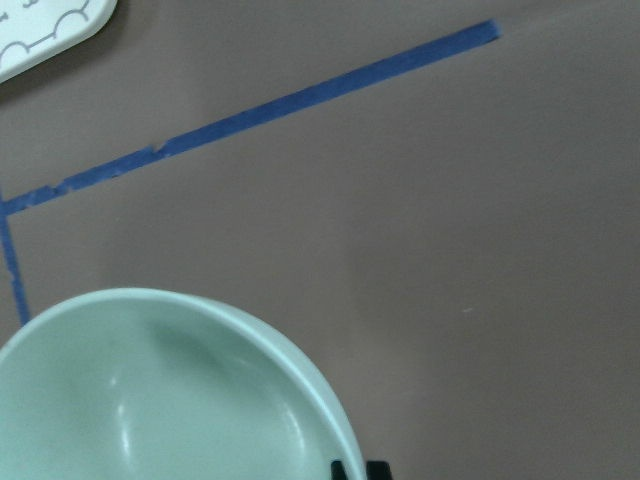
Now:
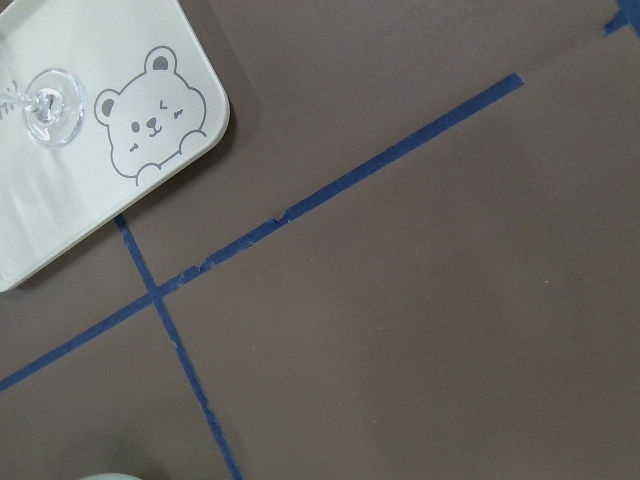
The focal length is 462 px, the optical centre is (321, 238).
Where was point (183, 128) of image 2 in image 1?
[63, 4]
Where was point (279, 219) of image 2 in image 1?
[156, 151]
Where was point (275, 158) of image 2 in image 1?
[167, 69]
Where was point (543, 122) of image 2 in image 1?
[511, 97]
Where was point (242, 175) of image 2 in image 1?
[123, 82]
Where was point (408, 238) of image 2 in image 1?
[305, 212]
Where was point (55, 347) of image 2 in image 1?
out of view
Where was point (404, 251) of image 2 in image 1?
[297, 228]
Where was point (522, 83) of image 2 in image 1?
[498, 36]
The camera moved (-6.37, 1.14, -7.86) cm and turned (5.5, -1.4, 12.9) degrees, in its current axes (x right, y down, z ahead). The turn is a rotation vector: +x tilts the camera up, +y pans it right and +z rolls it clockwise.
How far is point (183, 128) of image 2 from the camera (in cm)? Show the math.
In image 1: (63, 4)
Lens distortion: small
Corrected for the turn = (63, 4) rotated by (-5.5, 1.4, -12.9) degrees = (48, 118)
Parallax in x = 48 - 183 = -135 px
Pixels from centre = 48 - 321 = -273 px
Depth = (focal length * move right - pixels from centre * move ahead) / parallax = (462 * (-6.37) - (-273) * (-7.86)) / (-135) = (-2942.94 - 2145.78) / (-135) = -5088.72 / (-135) = 37.7 cm
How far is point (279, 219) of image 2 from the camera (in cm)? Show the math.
In image 1: (156, 151)
Lens distortion: small
Corrected for the turn = (156, 151) rotated by (-5.5, 1.4, -12.9) degrees = (160, 233)
Parallax in x = 160 - 279 = -119 px
Pixels from centre = 160 - 321 = -161 px
Depth = (focal length * move right - pixels from centre * move ahead) / parallax = (462 * (-6.37) - (-161) * (-7.86)) / (-119) = (-2942.94 - 1265.46) / (-119) = -4208.4 / (-119) = 35.4 cm
